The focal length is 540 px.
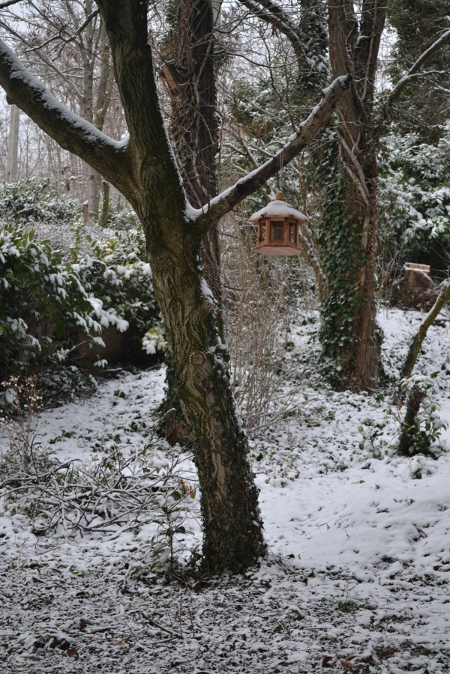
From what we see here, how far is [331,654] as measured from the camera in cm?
245

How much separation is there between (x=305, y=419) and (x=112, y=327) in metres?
3.16

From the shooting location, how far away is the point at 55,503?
4312 millimetres

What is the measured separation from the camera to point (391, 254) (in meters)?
11.2

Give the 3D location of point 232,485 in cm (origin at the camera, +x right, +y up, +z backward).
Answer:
(5, -89, -322)

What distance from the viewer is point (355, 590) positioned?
3.16 meters

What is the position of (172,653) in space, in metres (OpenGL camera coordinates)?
(-0.24, -1.48, -2.52)

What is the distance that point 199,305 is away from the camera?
314cm

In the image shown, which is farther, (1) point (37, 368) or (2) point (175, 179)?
(1) point (37, 368)

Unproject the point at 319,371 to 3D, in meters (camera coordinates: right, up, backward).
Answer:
(1.41, -0.52, -8.11)

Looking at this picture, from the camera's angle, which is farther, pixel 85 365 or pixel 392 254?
pixel 392 254

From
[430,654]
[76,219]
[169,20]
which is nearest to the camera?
[430,654]

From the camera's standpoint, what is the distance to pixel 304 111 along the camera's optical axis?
8156 mm

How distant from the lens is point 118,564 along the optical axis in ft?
11.9

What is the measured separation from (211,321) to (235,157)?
8.37 meters

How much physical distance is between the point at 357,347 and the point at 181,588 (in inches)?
210

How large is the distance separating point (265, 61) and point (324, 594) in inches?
265

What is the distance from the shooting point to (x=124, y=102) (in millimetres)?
2982

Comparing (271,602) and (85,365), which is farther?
(85,365)

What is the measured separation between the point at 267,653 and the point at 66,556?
1789 millimetres

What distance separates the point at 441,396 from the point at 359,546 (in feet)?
14.8

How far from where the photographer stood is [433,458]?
4977mm

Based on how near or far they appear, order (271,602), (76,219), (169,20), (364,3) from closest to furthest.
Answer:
1. (271,602)
2. (169,20)
3. (364,3)
4. (76,219)
